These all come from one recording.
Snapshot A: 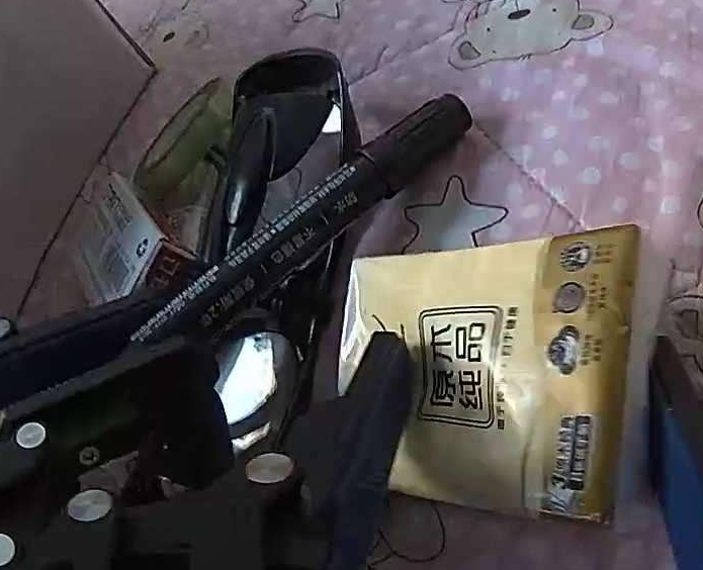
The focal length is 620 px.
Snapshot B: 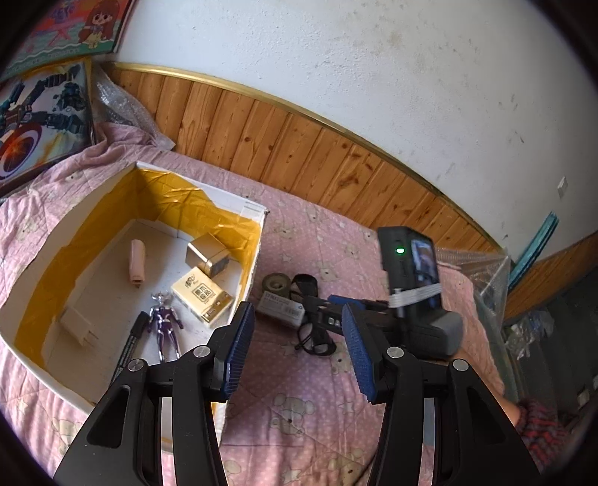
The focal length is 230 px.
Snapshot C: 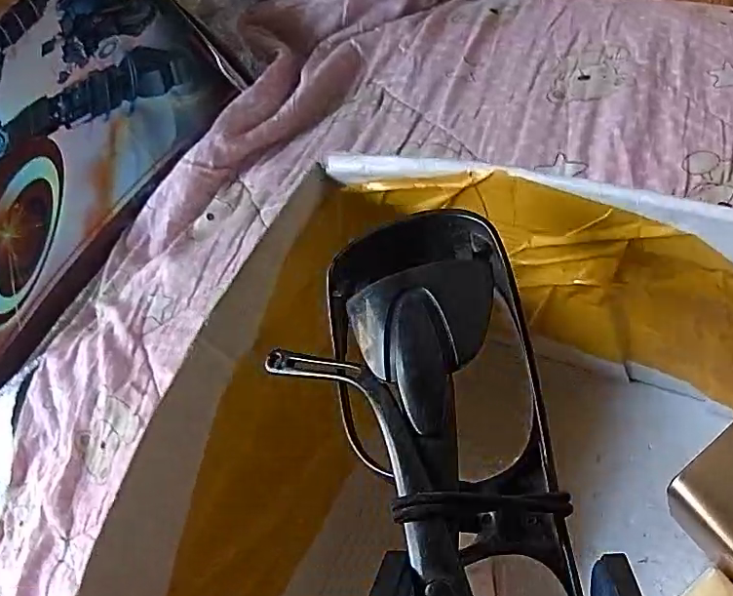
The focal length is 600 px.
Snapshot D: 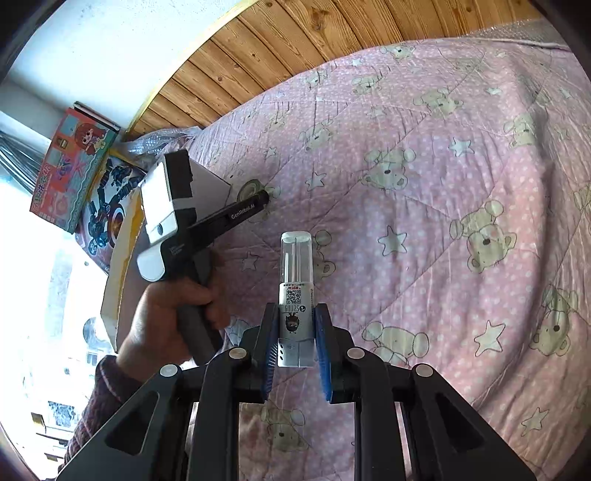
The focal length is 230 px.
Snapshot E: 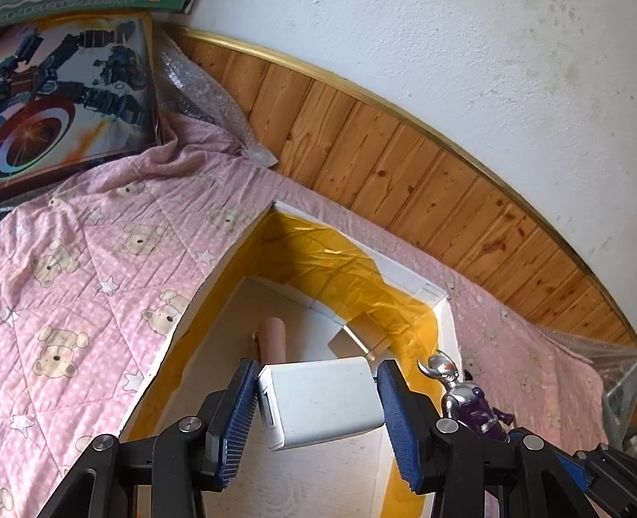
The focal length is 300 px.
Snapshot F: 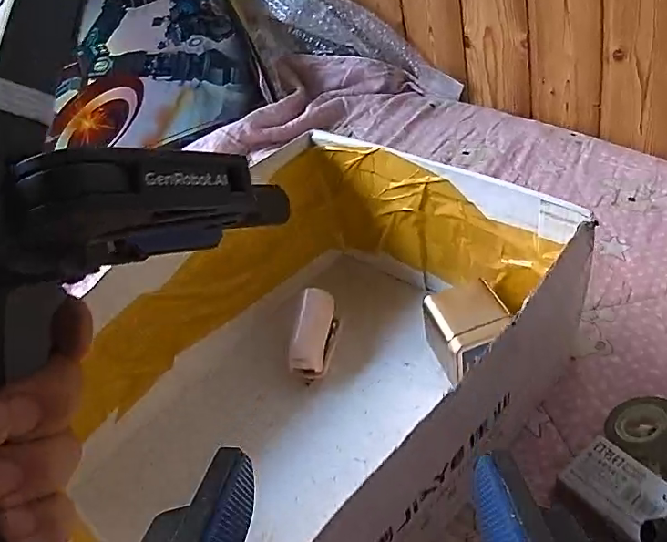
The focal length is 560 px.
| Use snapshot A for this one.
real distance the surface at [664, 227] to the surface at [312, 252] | 8.8 centimetres |
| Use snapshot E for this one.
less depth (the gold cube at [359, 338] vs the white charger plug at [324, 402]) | The white charger plug |
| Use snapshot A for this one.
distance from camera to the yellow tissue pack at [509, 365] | 10.8 centimetres |
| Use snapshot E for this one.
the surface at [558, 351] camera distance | 64.5 centimetres |
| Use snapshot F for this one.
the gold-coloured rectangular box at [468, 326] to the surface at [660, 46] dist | 37.4 centimetres |
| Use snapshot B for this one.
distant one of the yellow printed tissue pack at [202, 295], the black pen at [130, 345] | The yellow printed tissue pack |
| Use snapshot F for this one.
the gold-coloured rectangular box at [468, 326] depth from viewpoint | 33.6 centimetres |
